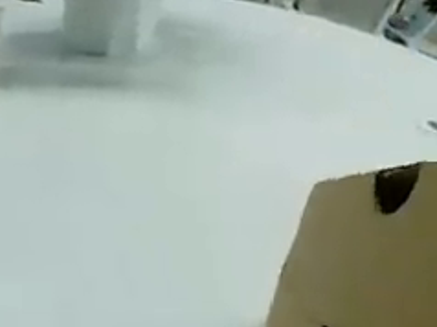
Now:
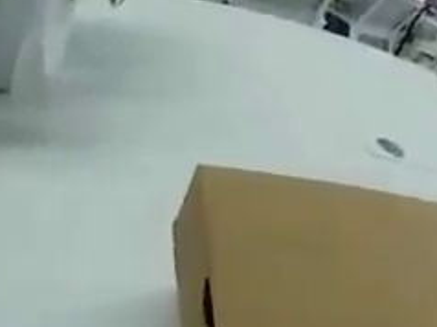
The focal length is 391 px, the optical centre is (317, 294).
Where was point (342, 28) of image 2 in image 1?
[400, 41]
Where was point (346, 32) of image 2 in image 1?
[403, 44]
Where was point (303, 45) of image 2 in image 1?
[363, 47]
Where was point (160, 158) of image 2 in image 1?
[242, 113]
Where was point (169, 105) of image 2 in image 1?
[248, 80]
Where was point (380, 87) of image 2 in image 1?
[433, 87]
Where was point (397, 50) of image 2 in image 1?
out of view
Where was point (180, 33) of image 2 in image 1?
[253, 31]
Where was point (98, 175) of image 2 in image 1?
[190, 118]
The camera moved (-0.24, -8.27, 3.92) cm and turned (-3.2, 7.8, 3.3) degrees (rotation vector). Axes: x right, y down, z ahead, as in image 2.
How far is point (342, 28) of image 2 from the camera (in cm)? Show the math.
Match in image 1: (400, 41)
Lens distortion: too large to triangulate
Depth by eye ≈ 219.5 cm
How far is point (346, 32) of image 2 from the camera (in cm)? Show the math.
Match in image 1: (403, 44)
Lens distortion: too large to triangulate
Depth by eye ≈ 218.6 cm
